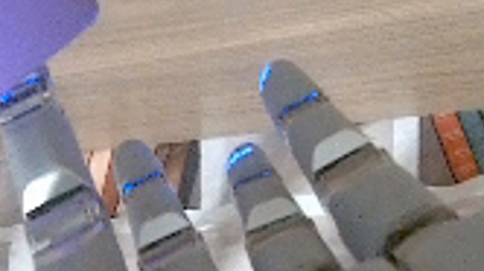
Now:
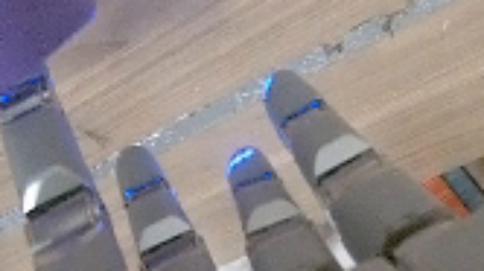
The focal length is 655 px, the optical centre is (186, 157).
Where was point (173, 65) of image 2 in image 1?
out of view
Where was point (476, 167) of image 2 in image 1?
out of view
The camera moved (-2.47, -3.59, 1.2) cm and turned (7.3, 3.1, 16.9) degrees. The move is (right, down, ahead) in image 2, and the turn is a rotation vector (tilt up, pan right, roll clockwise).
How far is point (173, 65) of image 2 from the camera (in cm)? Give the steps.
In image 1: out of view, so can't triangulate
Depth ≈ 26.5 cm
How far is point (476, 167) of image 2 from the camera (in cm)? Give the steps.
In image 1: out of view, so can't triangulate
Depth ≈ 50.0 cm
